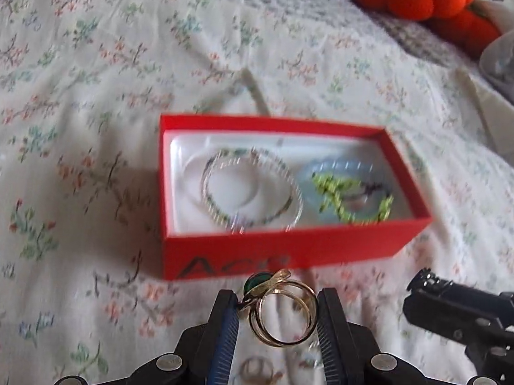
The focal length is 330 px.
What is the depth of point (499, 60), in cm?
60.0
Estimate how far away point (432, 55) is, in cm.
60.2
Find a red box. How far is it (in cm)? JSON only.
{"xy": [188, 255], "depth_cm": 17.3}
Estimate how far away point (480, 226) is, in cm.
32.9
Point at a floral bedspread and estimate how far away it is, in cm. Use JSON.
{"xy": [44, 93], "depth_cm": 25.2}
